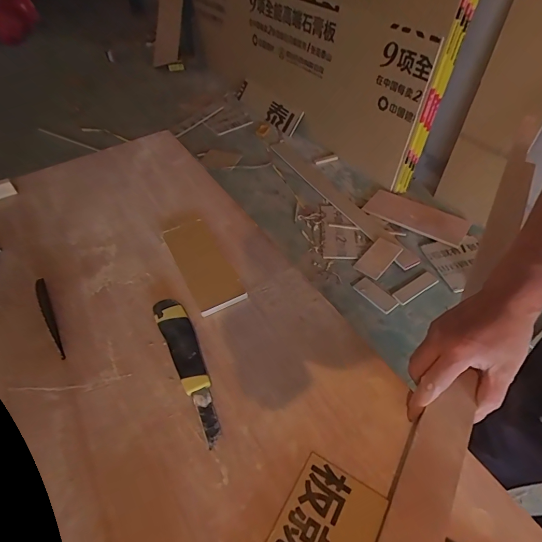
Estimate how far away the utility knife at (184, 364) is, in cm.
43.9
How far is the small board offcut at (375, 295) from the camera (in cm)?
143.1
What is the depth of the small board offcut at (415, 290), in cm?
144.8
